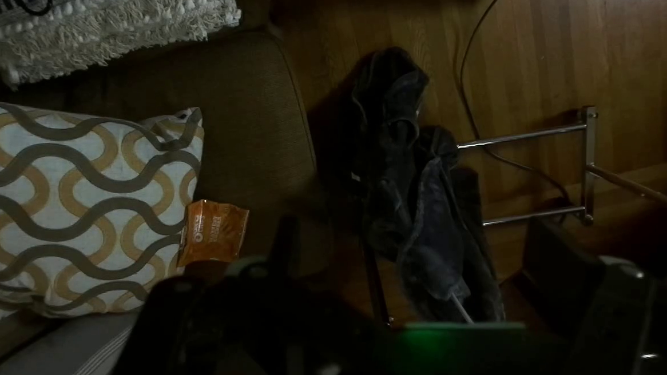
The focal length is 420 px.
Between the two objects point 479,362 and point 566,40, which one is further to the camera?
point 566,40

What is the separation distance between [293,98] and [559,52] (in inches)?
34.61

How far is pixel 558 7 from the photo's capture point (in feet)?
3.99

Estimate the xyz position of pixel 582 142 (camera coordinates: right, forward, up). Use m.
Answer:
(0.735, 1.243, 0.135)

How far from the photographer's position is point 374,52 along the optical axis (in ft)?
4.09

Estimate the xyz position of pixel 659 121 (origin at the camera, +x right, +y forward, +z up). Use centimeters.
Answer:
(103.2, 133.3, 21.0)

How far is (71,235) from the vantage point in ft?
2.35

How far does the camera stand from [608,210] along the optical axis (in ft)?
4.58

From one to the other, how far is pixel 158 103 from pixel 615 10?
50.56 inches

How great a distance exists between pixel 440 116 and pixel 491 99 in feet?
0.54

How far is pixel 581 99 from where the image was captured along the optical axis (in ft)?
4.27

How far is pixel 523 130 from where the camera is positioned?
1.33 metres

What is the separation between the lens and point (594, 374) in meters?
0.07

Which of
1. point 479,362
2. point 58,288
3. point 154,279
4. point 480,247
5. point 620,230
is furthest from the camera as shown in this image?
point 620,230

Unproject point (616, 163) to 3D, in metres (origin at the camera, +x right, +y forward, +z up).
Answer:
(0.920, 1.369, 0.079)

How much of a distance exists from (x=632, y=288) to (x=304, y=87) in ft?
4.03

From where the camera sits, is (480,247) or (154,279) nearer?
(154,279)

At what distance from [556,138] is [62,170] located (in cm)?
132.9

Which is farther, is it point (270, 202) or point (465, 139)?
point (465, 139)

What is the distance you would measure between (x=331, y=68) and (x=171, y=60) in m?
0.53

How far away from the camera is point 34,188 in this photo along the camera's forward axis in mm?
680

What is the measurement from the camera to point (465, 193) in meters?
1.30

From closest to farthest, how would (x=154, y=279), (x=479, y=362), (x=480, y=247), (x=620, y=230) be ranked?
(x=479, y=362) < (x=154, y=279) < (x=480, y=247) < (x=620, y=230)
